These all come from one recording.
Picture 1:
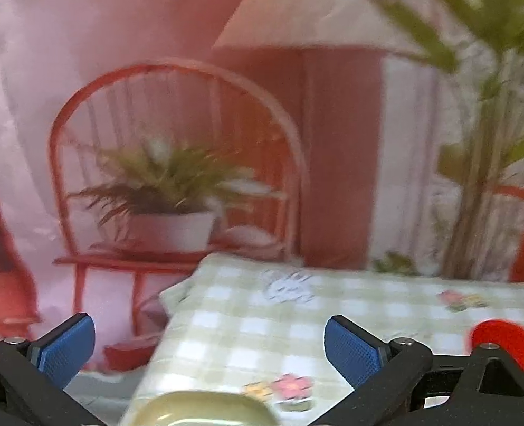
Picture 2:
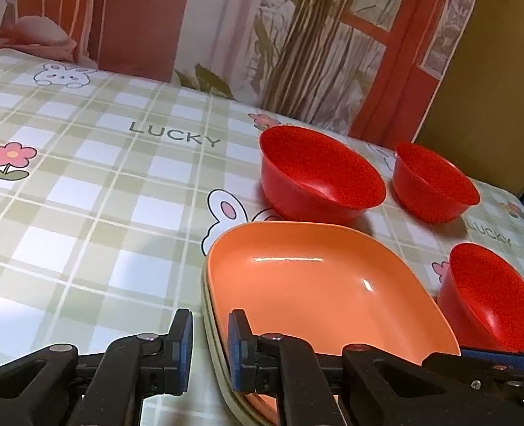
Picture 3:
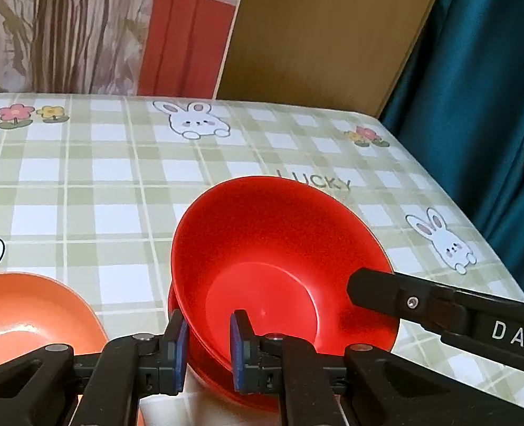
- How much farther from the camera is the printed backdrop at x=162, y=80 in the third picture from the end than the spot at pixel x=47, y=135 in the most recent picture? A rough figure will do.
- 0.16 meters
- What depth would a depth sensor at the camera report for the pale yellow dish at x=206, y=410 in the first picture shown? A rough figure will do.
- about 0.36 meters
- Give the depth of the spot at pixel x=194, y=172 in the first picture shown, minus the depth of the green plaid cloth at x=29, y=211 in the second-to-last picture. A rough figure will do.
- 0.32 meters
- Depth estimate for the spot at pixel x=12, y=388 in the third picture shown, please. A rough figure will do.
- about 0.07 meters
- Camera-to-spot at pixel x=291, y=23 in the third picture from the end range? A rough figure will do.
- about 0.45 meters
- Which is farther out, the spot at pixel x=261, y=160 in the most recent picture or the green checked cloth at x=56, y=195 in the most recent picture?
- the spot at pixel x=261, y=160 in the most recent picture
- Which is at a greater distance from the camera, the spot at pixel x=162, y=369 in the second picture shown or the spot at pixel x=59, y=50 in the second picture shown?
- the spot at pixel x=59, y=50 in the second picture shown
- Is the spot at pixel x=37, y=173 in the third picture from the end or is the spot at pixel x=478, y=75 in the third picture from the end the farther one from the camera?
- the spot at pixel x=37, y=173 in the third picture from the end
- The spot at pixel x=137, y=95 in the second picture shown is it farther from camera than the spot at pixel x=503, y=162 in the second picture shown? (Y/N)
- N
